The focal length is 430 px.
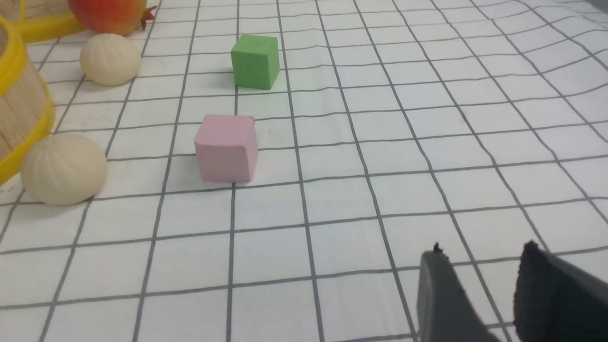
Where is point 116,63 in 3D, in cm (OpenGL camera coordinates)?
(-17.7, 10.3, -38.9)

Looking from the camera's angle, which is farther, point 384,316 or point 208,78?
point 208,78

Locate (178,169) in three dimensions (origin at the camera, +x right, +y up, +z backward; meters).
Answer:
(-0.099, 0.007, -0.320)

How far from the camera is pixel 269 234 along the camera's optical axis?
0.897ft

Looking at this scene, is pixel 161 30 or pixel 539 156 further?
pixel 161 30

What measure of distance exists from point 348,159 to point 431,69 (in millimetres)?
157

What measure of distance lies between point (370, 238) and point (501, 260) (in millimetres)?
78

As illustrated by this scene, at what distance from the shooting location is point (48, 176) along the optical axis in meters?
0.272

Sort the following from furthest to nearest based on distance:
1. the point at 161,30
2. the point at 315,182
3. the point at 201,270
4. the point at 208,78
the point at 161,30 > the point at 208,78 > the point at 315,182 > the point at 201,270

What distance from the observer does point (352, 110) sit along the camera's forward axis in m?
0.372

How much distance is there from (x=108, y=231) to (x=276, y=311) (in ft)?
0.410

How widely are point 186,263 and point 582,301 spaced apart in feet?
0.706

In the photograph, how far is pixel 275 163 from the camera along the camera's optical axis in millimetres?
323

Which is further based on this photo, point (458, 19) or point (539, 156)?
point (458, 19)

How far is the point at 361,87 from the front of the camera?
398 millimetres

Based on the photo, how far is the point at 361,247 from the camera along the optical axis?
26.6 centimetres

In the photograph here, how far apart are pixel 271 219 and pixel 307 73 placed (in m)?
0.187

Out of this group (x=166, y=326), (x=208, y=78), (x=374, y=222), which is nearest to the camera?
(x=166, y=326)

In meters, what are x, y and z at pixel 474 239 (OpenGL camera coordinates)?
(0.101, -0.038, -0.270)

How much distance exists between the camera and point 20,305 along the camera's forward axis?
0.239 m

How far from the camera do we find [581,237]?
270 millimetres

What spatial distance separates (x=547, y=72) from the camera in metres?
0.411

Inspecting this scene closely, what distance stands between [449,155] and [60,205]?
10.97 inches
